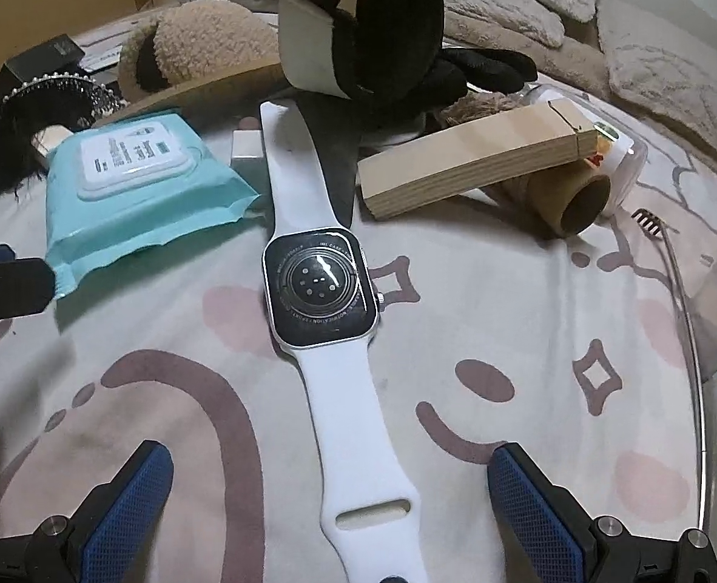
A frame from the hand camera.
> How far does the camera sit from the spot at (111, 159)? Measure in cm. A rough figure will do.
Seen from the camera, the spot at (111, 159) lies at a depth of 15 cm.
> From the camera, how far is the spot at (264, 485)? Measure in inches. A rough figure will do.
The spot at (264, 485) appears at a camera distance of 4 in.
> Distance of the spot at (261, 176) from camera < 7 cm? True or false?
False.
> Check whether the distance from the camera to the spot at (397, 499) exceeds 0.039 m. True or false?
True.
